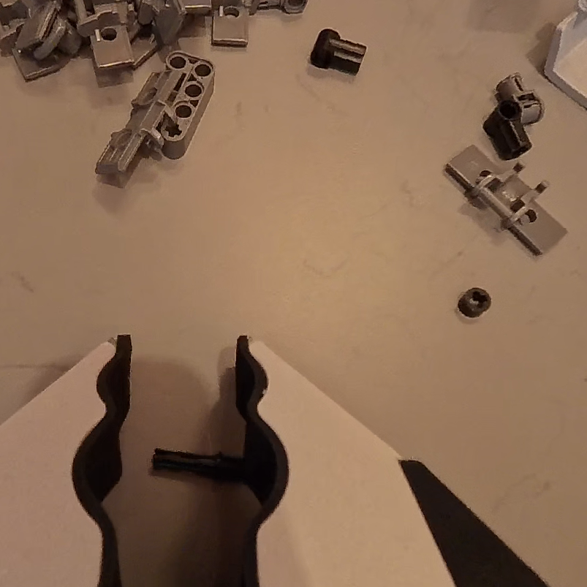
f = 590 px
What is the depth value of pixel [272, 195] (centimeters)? 18.5 centimeters.
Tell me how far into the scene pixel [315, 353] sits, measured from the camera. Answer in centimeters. 16.5 centimeters.
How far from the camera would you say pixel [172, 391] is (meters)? 0.152 meters.
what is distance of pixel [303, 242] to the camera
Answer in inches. 7.1 inches.
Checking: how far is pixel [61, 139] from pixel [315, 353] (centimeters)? 10.1 centimeters.
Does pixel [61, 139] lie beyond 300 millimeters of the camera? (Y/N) N.
